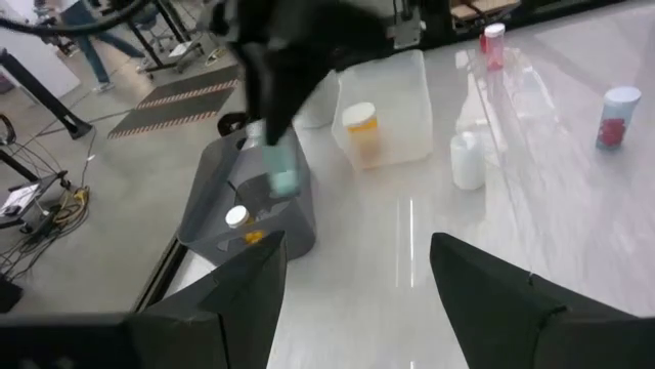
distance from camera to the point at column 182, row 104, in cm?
Roughly 326.7 cm.
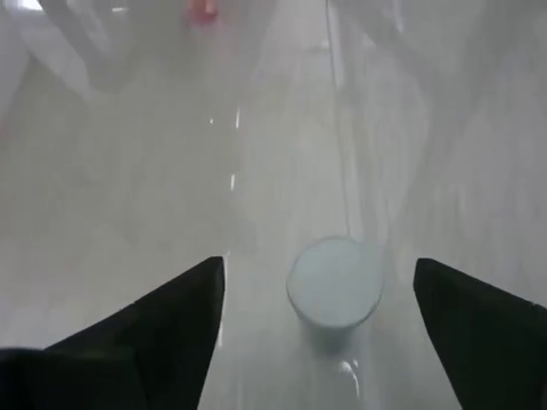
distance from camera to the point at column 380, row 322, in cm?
Roughly 15.2 cm.
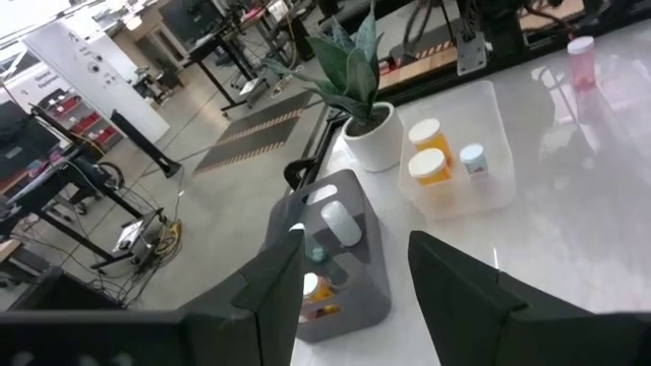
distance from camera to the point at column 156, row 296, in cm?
Roughly 241.9 cm.
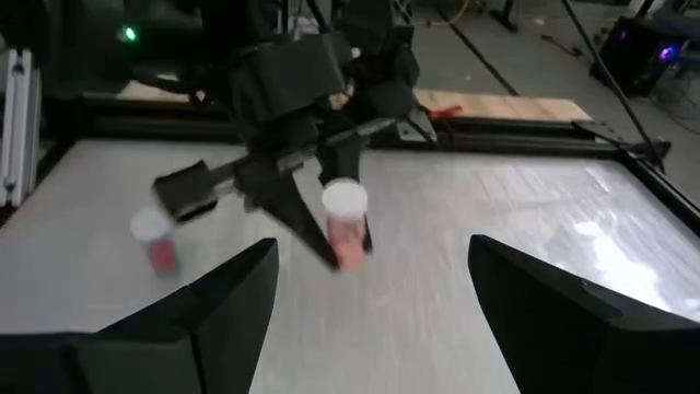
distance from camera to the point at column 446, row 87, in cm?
Roughly 263.6 cm.
